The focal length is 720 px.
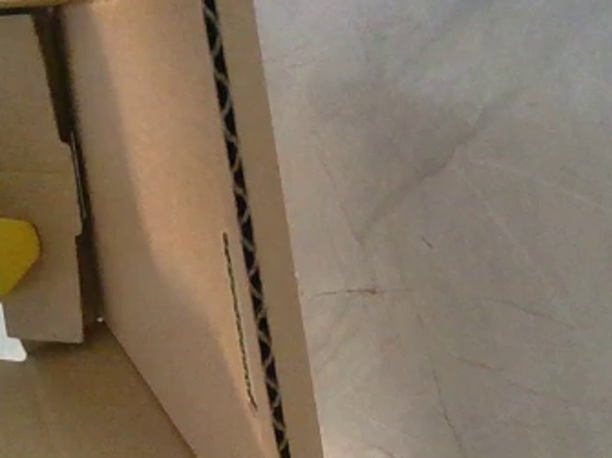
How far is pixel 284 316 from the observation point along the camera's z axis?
0.256ft

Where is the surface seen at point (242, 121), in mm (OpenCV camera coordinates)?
(-7, -11, 75)

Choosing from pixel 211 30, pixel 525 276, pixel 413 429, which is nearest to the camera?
pixel 211 30

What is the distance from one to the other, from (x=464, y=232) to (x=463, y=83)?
0.04 meters

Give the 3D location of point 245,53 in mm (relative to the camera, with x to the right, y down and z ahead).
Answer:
(-6, -18, 76)

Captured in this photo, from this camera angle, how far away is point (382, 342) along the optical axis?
20.3 cm

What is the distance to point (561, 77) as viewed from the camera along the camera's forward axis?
17.0 cm

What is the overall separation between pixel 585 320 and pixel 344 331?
77 millimetres

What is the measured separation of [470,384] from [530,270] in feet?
0.11

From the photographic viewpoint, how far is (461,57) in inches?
7.61

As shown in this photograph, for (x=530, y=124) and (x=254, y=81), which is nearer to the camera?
(x=254, y=81)

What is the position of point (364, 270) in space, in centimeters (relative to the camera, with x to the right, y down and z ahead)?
(1.7, 1.3, 21.2)

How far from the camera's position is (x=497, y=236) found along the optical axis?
17.8cm

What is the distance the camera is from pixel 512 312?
173 mm

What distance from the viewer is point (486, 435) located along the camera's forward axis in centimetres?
17.4

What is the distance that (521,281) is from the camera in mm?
172

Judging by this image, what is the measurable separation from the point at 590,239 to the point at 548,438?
0.152 feet

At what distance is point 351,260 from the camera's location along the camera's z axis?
21.6cm

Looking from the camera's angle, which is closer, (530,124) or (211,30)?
(211,30)

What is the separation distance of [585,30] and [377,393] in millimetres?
107

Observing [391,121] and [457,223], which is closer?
[457,223]

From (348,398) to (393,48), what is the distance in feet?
0.34

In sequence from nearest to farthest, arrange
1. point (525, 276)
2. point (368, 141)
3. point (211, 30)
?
point (211, 30)
point (525, 276)
point (368, 141)
